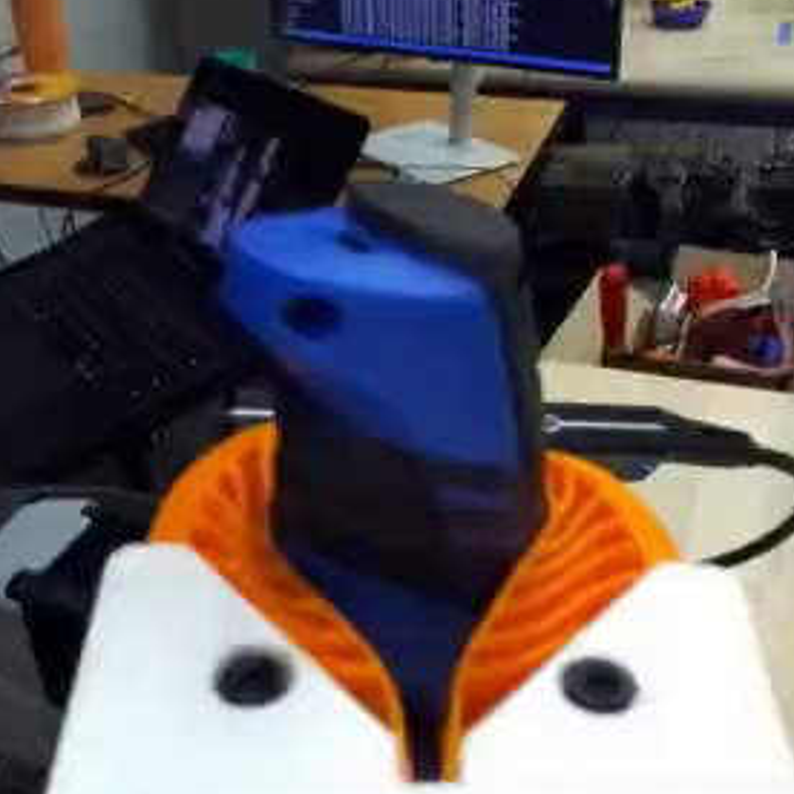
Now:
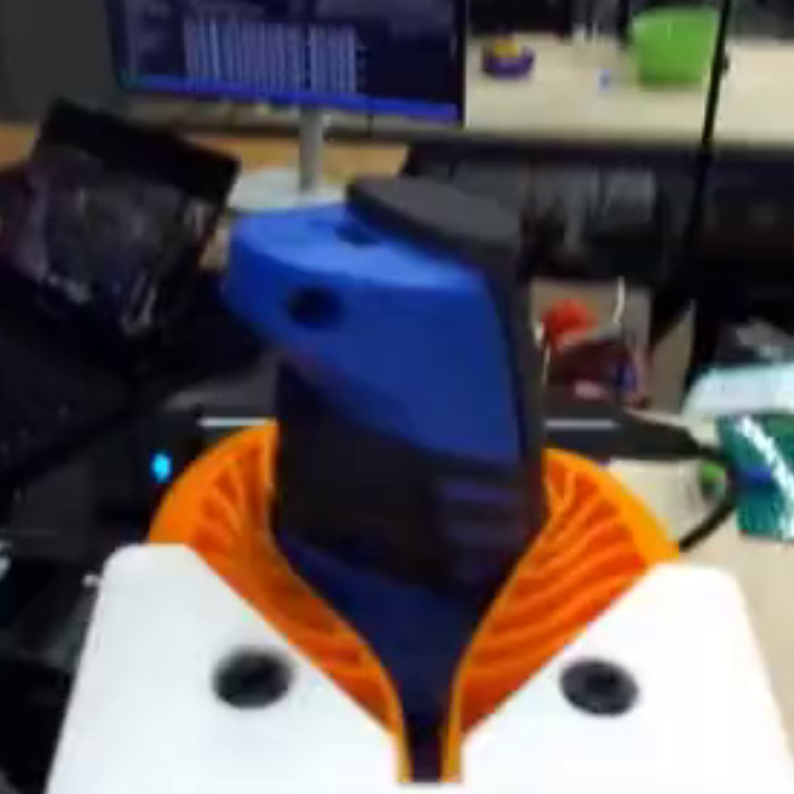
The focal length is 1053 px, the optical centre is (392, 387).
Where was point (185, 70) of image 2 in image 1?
[340, 23]
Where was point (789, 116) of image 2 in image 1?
out of view
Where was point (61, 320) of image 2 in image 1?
[198, 273]
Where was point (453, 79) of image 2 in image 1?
[608, 35]
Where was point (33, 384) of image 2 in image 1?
[168, 333]
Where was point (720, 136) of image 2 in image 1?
out of view
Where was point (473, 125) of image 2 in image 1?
[632, 79]
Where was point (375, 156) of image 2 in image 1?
[529, 110]
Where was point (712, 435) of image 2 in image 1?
out of view
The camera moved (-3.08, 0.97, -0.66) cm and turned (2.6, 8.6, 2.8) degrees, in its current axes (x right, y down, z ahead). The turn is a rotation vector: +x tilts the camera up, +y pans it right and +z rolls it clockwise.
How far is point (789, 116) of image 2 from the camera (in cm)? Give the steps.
In image 1: out of view, so can't triangulate
Depth ≈ 228.2 cm
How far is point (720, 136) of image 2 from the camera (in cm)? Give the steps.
In image 1: out of view, so can't triangulate
Depth ≈ 215.8 cm
